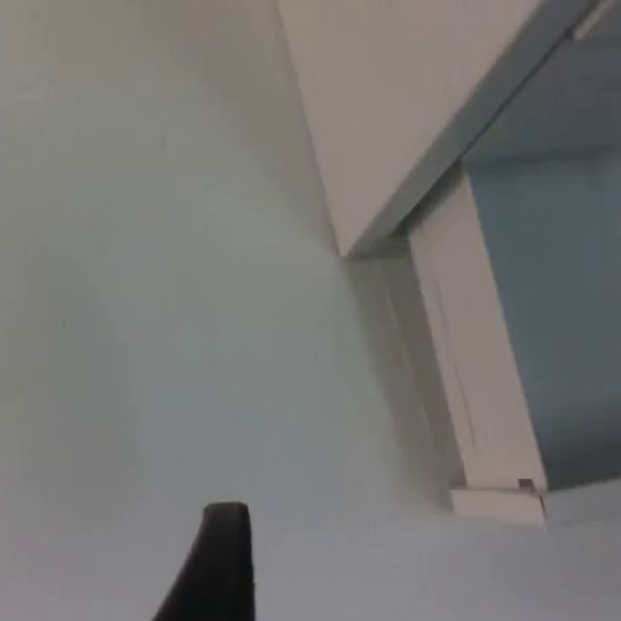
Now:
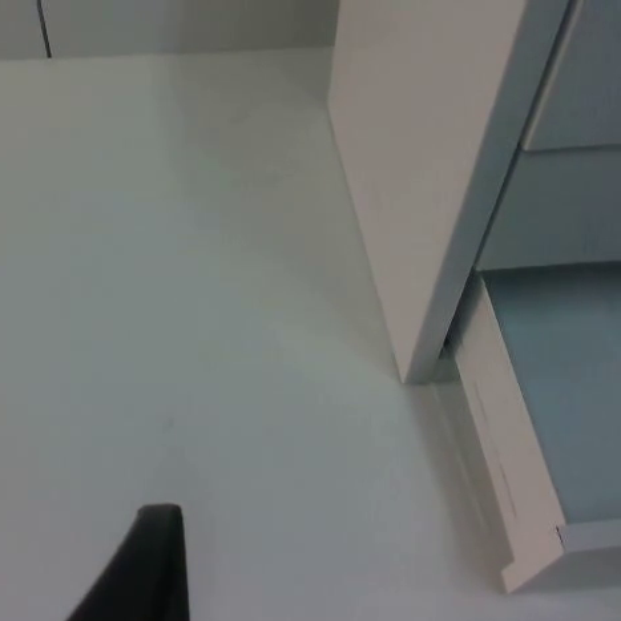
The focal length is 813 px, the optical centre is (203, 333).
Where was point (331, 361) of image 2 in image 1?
[258, 232]
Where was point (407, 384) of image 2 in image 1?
[347, 261]
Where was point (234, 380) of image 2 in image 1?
[139, 266]
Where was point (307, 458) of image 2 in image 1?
[233, 365]
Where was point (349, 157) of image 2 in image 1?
out of view
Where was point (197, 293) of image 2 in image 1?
[82, 139]
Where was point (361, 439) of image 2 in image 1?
[294, 337]
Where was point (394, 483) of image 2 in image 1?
[333, 391]
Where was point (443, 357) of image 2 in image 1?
[394, 235]
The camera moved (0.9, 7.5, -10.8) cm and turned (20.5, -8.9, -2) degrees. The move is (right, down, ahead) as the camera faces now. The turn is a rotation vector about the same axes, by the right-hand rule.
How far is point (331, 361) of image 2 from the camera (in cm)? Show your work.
Same point in image 1: (258, 232)
Lens distortion: small
Without the rotation = (258, 232) rotated by (-20.5, 8.9, 2) degrees = (390, 533)
Parallax in y = 533 - 361 = 172 px
Pixels from centre = 533 - 333 = 200 px
Depth = (focal length * move down - pixels from centre * move ahead) / parallax = (813 * 7.5 - 200 * (-10.8)) / 172 = (6097.5 - (-2160)) / 172 = 8257.5 / 172 = 48.0 cm
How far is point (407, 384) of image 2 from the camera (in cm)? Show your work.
Same point in image 1: (347, 261)
Lens distortion: small
Without the rotation = (347, 261) rotated by (-20.5, 8.9, 2) degrees = (488, 569)
Parallax in y = 569 - 384 = 185 px
Pixels from centre = 569 - 333 = 236 px
Depth = (focal length * move down - pixels from centre * move ahead) / parallax = (813 * 7.5 - 236 * (-10.8)) / 185 = (6097.5 - (-2548.8)) / 185 = 8646.3 / 185 = 46.7 cm
